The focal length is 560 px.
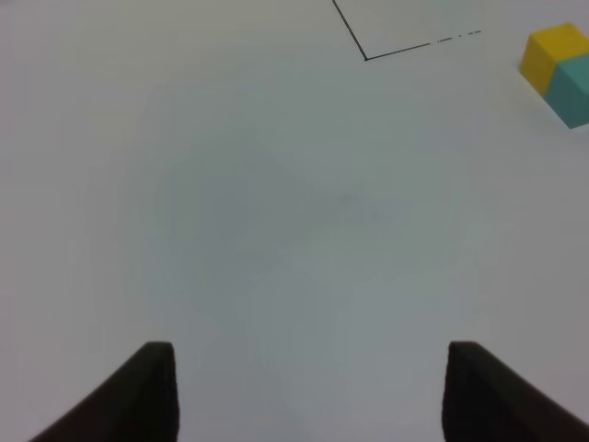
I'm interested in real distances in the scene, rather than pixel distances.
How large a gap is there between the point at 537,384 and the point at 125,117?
1.268 ft

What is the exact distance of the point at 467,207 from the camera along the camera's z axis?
0.429 m

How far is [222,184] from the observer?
449 millimetres

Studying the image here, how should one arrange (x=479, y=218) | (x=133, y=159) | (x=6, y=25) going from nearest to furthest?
(x=479, y=218), (x=133, y=159), (x=6, y=25)

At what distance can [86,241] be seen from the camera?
1.385 feet

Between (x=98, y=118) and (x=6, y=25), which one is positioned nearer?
(x=98, y=118)

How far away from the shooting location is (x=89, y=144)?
47.8 cm

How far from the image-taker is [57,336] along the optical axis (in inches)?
14.94

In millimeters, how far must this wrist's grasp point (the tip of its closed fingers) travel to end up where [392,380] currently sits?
244

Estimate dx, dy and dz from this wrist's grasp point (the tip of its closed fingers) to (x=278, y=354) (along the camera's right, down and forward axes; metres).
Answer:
(-0.017, 0.055, 0.243)

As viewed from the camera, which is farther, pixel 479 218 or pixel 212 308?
pixel 479 218

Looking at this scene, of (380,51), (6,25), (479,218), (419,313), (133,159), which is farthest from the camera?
(6,25)

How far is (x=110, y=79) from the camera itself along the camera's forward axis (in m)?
0.523

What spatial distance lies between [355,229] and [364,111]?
125mm

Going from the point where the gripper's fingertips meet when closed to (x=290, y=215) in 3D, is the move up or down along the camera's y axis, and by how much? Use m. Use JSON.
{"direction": "up", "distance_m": 0.038}

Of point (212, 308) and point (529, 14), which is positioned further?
point (529, 14)

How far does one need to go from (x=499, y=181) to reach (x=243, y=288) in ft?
0.715

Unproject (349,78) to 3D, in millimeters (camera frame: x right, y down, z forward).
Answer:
(46, -134, 515)

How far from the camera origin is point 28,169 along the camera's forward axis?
1.523 feet

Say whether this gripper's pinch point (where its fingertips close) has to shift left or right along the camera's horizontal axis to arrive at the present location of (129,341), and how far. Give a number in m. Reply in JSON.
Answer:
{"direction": "left", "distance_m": 0.117}

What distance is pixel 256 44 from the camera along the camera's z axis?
0.546m

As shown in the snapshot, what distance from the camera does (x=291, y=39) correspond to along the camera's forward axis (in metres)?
0.549

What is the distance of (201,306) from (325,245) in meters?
0.100

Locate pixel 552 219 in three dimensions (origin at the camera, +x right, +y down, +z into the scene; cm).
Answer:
(18.9, -0.4, 42.1)

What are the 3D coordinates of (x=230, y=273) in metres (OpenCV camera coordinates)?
(-0.050, 0.036, 0.403)

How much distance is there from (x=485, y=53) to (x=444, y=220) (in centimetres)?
19.9

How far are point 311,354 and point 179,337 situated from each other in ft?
0.294
